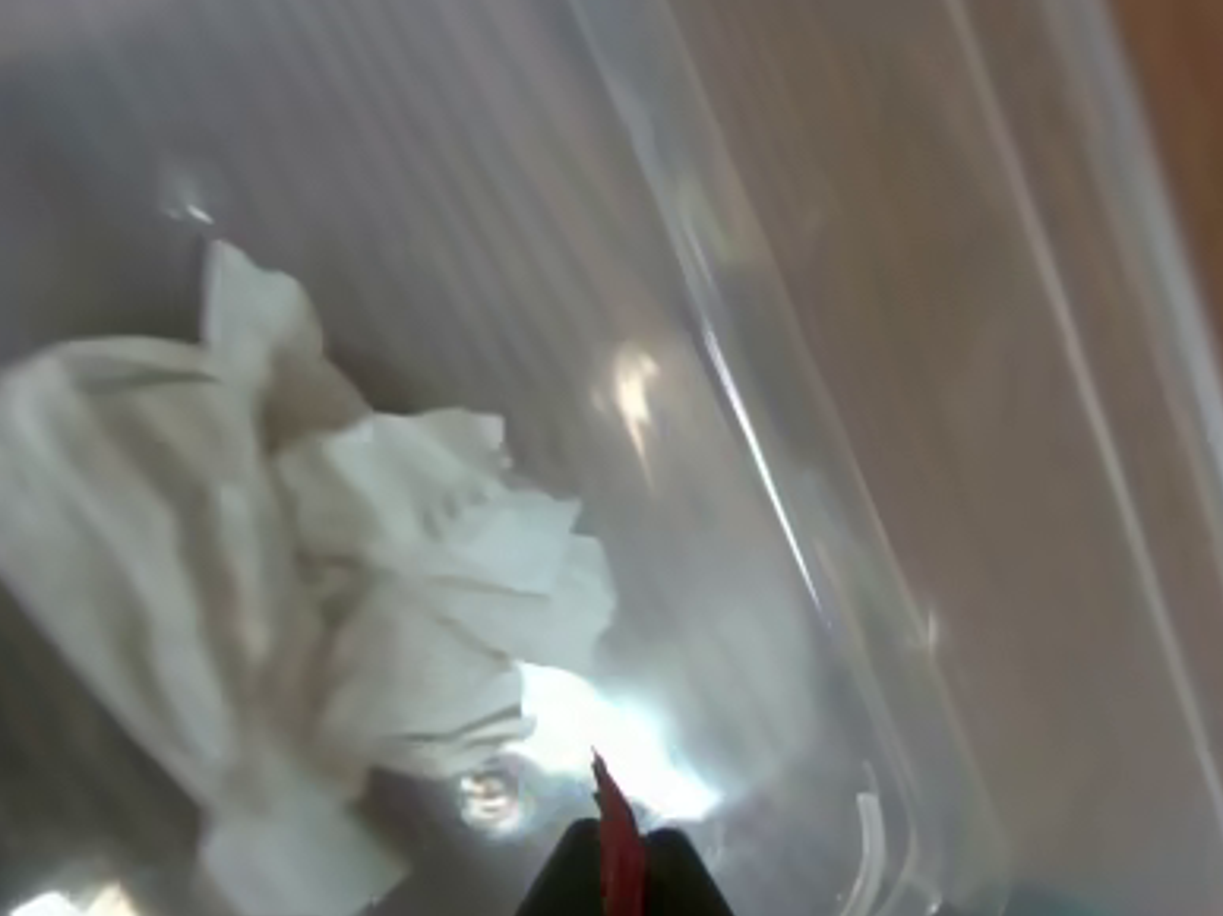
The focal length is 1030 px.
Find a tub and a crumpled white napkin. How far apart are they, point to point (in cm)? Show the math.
Tub: pixel (883, 412), depth ≈ 23.5 cm
Crumpled white napkin: pixel (298, 582), depth ≈ 16.3 cm
Gap across the image ≈ 11.6 cm
Depth gap = 23.5 - 16.3 = 7.2 cm
Distance = sqrt(gap across the image^2 + depth gap^2) = sqrt(11.6^2 + 7.2^2) = 13.7 cm
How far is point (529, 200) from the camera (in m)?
0.202
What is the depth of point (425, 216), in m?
0.194
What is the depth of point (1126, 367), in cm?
26.2
